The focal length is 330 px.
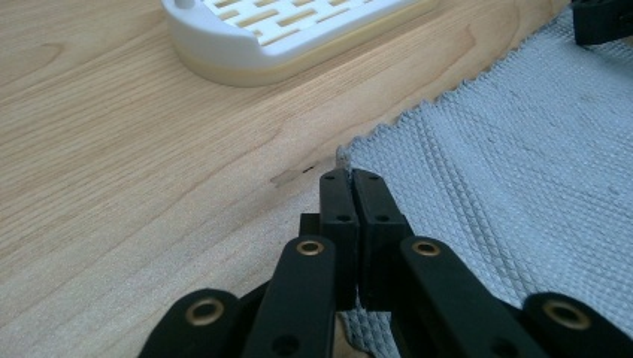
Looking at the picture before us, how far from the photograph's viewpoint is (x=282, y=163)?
12.4 centimetres

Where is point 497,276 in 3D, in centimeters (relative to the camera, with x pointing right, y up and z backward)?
(5.2, -2.8, -9.2)

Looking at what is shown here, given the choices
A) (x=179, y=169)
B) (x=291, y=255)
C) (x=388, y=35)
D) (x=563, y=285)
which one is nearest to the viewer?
(x=291, y=255)

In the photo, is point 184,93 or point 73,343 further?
point 184,93

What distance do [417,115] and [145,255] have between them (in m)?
0.119

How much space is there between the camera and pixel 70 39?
0.475ft

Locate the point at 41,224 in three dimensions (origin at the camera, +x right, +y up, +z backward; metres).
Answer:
(-0.087, -0.014, -0.101)

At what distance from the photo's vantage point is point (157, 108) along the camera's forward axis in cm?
13.0

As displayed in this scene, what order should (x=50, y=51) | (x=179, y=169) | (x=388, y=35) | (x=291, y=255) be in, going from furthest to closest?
1. (x=388, y=35)
2. (x=50, y=51)
3. (x=179, y=169)
4. (x=291, y=255)

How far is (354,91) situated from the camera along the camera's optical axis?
5.85 inches

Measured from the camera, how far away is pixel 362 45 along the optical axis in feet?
0.547

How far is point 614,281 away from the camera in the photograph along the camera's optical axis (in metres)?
0.103

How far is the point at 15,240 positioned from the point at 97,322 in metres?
0.038

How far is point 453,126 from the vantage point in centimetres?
14.3

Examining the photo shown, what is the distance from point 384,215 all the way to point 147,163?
0.288ft

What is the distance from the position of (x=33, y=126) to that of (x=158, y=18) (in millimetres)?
77

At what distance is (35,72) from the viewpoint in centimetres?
13.3

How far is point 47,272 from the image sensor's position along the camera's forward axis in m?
0.094

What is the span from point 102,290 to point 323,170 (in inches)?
3.13

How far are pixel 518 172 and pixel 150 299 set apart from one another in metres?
0.144

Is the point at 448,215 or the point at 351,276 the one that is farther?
the point at 448,215

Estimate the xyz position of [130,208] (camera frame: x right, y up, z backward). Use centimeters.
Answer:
(-6.2, -1.0, -10.7)

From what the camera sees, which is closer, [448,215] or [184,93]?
[448,215]
